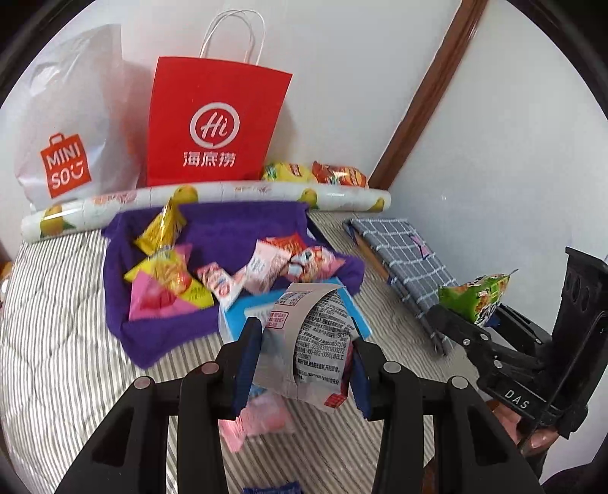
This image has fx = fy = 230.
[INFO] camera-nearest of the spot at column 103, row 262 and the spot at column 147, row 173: the spot at column 103, row 262
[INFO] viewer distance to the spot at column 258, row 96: 305 millimeters
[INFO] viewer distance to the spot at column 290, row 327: 104 millimeters
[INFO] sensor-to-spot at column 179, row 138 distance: 301 millimeters
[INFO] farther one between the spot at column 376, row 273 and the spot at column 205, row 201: the spot at column 376, row 273
